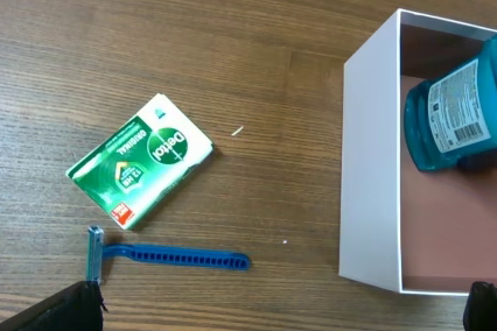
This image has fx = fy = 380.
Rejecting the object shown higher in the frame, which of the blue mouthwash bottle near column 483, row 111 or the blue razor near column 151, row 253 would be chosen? the blue razor
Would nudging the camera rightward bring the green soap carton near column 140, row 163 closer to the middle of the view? no
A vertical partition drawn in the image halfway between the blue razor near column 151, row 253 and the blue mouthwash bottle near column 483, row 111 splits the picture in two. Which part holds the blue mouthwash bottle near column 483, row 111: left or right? right
